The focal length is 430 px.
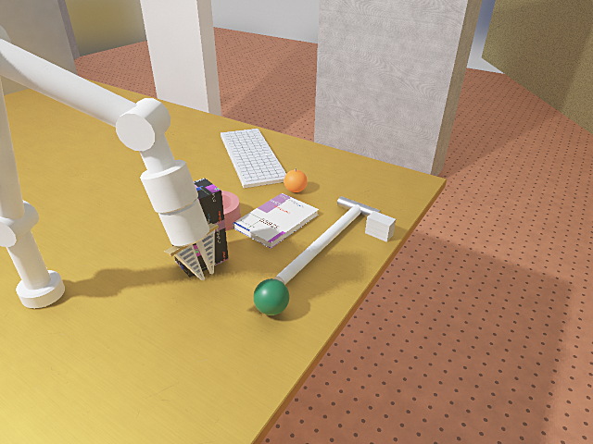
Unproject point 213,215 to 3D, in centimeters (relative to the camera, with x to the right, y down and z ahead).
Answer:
(-16.3, -1.2, 84.8)

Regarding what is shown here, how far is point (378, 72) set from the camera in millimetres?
2437

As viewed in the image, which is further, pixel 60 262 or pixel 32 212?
pixel 60 262

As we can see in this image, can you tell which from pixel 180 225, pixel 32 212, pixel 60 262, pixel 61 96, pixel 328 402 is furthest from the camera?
pixel 328 402

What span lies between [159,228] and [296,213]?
325 mm

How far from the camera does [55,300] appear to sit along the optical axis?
818 millimetres

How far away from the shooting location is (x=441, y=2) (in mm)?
2094

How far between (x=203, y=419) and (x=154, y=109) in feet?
1.505

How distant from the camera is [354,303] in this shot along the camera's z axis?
83.0 cm

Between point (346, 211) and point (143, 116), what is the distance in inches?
23.92

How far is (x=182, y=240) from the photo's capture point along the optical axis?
0.685m

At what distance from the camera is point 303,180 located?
3.713 feet

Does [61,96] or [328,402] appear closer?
[61,96]

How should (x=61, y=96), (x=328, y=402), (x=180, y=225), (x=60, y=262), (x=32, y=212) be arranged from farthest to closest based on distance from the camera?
(x=328, y=402)
(x=60, y=262)
(x=32, y=212)
(x=180, y=225)
(x=61, y=96)

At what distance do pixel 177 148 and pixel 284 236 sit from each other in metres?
0.583

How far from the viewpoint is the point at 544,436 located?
137.7 centimetres

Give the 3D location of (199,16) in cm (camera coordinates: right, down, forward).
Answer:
(-47.4, -100.9, 211.8)

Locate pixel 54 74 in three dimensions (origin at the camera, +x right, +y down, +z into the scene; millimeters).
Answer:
(-324, -198, 578)

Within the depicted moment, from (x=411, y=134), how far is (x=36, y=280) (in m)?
2.152

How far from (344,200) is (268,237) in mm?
234

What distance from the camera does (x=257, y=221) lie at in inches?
40.17

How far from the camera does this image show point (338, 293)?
0.851m

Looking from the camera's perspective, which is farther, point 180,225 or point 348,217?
point 348,217
